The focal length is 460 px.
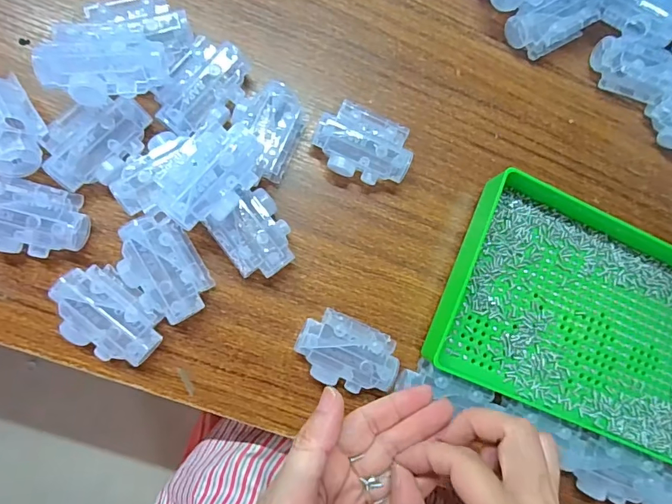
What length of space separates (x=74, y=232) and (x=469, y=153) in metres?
0.282

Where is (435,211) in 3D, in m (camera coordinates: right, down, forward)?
(0.076, -0.031, 0.347)

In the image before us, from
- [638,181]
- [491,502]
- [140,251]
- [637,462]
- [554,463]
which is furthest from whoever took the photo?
[638,181]

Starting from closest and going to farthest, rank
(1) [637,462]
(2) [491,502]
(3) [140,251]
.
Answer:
(2) [491,502] → (3) [140,251] → (1) [637,462]

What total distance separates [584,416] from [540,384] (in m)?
0.043

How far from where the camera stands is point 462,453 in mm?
233

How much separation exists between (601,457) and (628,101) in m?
0.282

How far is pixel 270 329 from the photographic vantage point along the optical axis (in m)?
0.323

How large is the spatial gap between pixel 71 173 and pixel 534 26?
1.122 feet

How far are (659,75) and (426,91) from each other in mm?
180

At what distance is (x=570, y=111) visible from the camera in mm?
367

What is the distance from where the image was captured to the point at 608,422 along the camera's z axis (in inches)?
13.35

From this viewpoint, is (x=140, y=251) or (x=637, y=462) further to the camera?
(x=637, y=462)

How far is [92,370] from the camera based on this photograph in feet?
0.997

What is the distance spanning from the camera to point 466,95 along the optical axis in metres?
0.356

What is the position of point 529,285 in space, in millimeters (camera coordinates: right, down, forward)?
(146, 25, 339)

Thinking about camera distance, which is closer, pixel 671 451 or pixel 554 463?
pixel 554 463

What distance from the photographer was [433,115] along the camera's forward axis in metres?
0.349

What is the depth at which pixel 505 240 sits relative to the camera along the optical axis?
0.337 metres

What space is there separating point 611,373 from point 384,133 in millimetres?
249

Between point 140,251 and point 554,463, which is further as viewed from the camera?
point 140,251

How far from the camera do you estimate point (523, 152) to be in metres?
0.359

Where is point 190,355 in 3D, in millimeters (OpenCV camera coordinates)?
(-99, 71, 314)
